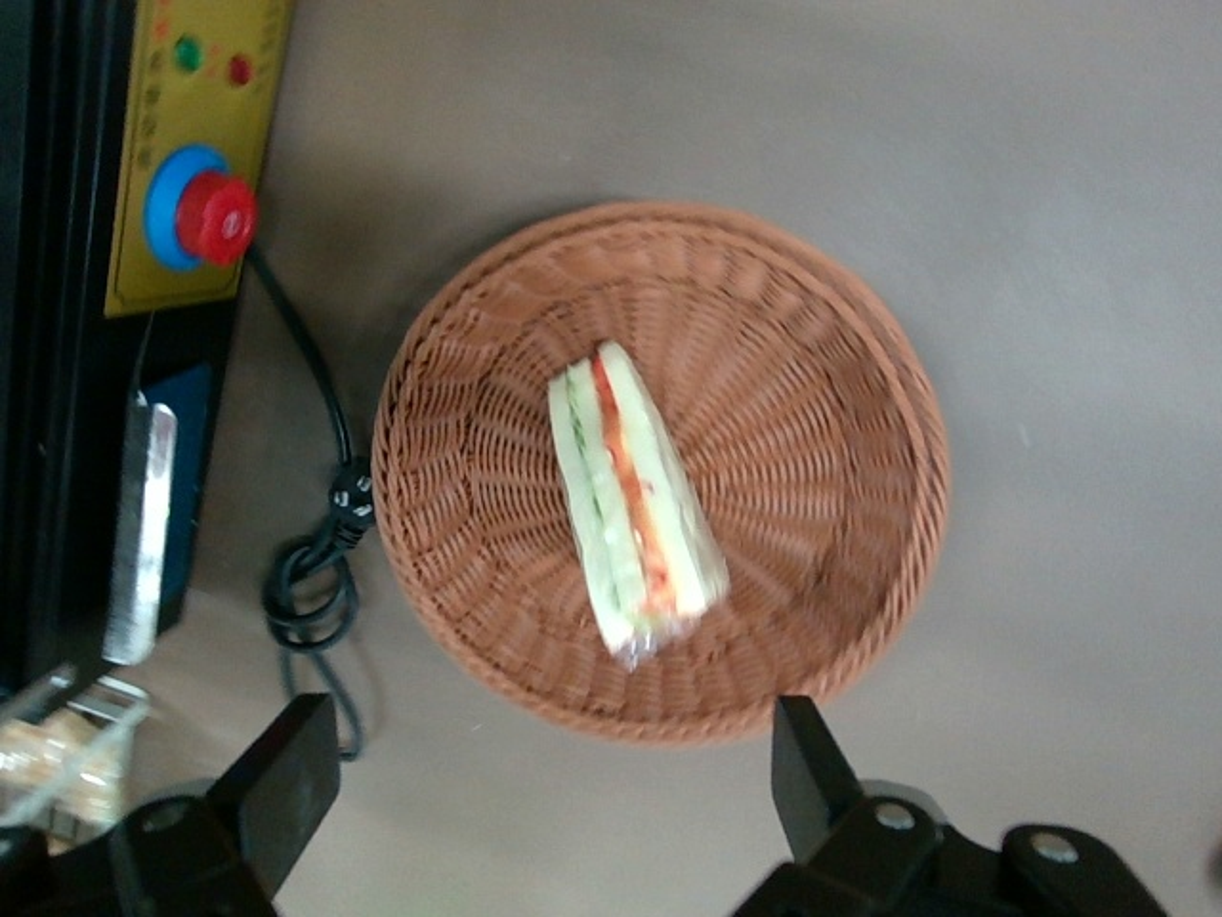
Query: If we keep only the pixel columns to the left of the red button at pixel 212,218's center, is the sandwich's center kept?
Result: no
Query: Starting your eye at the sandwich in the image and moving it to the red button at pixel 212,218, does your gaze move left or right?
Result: left
